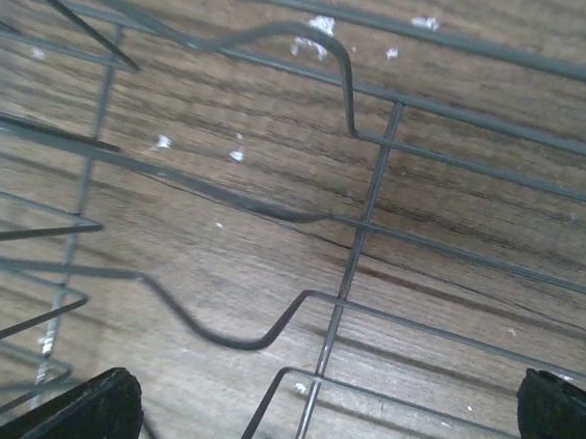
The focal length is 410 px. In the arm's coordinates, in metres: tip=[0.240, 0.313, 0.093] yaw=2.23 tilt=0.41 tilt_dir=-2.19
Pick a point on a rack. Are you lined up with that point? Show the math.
Rack: pixel (128, 20)
Where the gripper would land: (352, 323)
Error right in the image ≈ -0.094 m
Error up in the image ≈ 0.127 m
Image right, in the arm's axes = (cos(yaw), sin(yaw)) = (cos(2.23), sin(2.23)) = (-0.612, 0.790)
Image up, in the arm's axes = (-sin(yaw), cos(yaw)) = (-0.790, -0.612)
Move = error right * image right + error up * image up = -0.094 * (-0.612, 0.790) + 0.127 * (-0.790, -0.612) = (-0.043, -0.152) m
Goal = tip + move = (0.240, 0.313) + (-0.043, -0.152) = (0.197, 0.161) m
Length of the move = sqrt((-0.043)^2 + (-0.152)^2) = 0.158 m
Lined up (within 0.02 m)? 0.158 >= 0.02, so no
